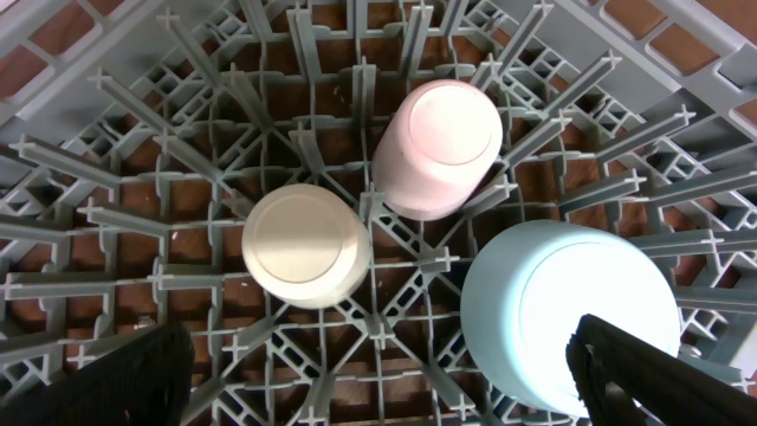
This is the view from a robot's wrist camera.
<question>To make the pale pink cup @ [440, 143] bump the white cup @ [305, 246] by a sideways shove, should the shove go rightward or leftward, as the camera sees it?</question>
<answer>leftward</answer>
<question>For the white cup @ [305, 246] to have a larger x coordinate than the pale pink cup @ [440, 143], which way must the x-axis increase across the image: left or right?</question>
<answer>left</answer>
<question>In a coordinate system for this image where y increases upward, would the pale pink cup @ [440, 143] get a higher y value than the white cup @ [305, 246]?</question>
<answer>yes</answer>
